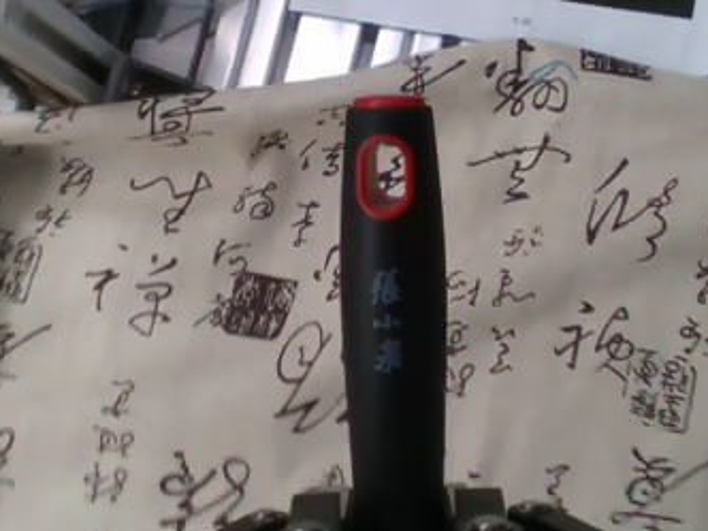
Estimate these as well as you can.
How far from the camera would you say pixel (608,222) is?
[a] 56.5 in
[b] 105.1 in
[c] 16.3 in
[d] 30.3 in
[c] 16.3 in
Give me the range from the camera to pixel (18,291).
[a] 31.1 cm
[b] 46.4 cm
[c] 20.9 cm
[b] 46.4 cm
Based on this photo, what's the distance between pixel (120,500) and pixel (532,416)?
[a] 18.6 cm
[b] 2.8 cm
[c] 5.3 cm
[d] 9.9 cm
[a] 18.6 cm
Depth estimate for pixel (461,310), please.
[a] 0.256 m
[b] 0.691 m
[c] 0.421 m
[c] 0.421 m
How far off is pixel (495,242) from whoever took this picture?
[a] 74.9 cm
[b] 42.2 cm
[b] 42.2 cm
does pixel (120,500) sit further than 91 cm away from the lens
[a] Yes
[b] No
[b] No
